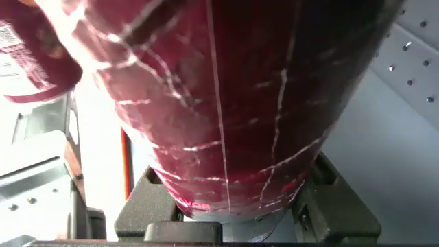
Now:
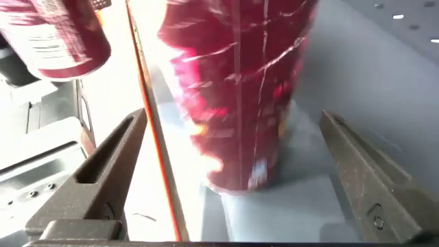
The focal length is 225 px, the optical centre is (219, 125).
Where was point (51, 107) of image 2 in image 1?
[40, 119]
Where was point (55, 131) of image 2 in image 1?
[40, 144]
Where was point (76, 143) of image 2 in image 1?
[59, 158]
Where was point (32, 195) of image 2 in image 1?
[11, 208]
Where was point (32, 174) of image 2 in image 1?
[13, 187]
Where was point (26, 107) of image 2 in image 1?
[15, 118]
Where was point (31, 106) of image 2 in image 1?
[21, 117]
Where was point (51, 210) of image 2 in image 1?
on the gripper
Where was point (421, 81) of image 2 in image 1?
[399, 124]
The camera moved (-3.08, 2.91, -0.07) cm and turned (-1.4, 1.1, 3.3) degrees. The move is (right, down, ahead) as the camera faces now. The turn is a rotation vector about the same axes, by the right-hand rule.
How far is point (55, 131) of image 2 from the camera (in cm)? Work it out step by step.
Same point in image 1: (40, 144)
Lens distortion: small
Corrected for the turn = (40, 144) rotated by (1.4, -1.1, -3.3) degrees = (35, 149)
Parallax in x = 35 - 55 = -20 px
Pixels from centre = 35 - 219 = -184 px
Depth = (focal length × move right - pixels from centre × move ahead) / parallax = (225 × (-3.08) - (-184) × (-0.07)) / (-20) = (-693 - 12.88) / (-20) = -705.88 / (-20) = 35.3 cm
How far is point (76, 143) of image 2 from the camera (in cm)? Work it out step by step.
Same point in image 1: (59, 158)
Lens distortion: small
Corrected for the turn = (59, 158) rotated by (1.4, -1.1, -3.3) degrees = (55, 162)
Parallax in x = 55 - 76 = -21 px
Pixels from centre = 55 - 219 = -164 px
Depth = (focal length × move right - pixels from centre × move ahead) / parallax = (225 × (-3.08) - (-164) × (-0.07)) / (-21) = (-693 - 11.48) / (-21) = -704.48 / (-21) = 33.5 cm
